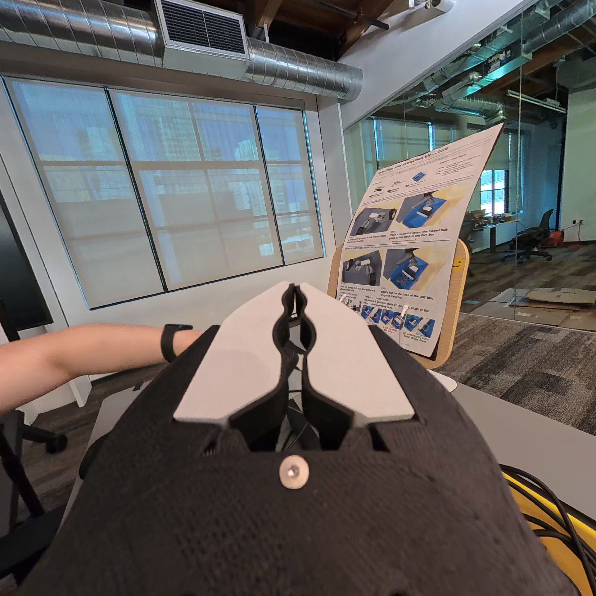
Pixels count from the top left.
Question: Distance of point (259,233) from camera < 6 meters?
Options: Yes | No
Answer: Yes

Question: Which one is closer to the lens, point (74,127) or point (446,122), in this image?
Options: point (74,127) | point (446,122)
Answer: point (74,127)

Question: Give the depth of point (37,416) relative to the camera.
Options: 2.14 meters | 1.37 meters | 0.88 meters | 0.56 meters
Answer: 2.14 meters

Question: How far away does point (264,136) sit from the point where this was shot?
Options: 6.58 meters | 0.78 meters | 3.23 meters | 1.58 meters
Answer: 3.23 meters

